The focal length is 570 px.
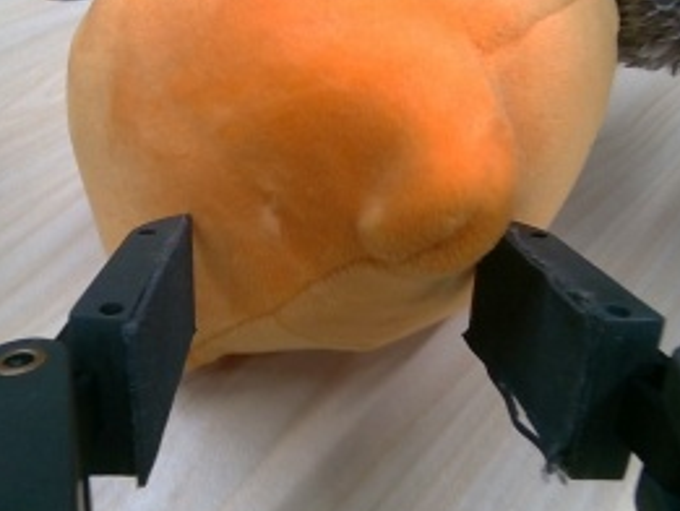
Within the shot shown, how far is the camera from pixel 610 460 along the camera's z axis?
0.077 metres

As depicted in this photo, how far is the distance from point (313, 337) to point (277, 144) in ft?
0.143

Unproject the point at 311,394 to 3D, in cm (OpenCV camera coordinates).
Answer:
(-0.8, 3.7, 15.1)

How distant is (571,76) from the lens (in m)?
0.109

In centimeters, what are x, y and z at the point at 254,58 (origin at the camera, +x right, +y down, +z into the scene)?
(-1.5, -3.5, 9.8)

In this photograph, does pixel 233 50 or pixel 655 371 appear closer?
pixel 655 371

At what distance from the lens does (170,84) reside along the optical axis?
106 mm

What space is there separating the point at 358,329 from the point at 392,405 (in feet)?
0.127

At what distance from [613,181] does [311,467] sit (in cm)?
14.4

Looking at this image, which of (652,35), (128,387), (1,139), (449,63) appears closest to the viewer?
(128,387)

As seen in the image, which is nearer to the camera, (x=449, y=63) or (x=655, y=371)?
(x=655, y=371)

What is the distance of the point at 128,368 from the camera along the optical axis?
6.9 cm

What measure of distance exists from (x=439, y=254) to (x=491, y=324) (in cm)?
1.8

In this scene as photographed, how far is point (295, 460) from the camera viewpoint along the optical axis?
0.459ft

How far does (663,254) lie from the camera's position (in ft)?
0.604

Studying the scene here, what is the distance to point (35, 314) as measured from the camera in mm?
162

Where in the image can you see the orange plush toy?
(321, 116)

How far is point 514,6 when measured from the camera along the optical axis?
10.2cm
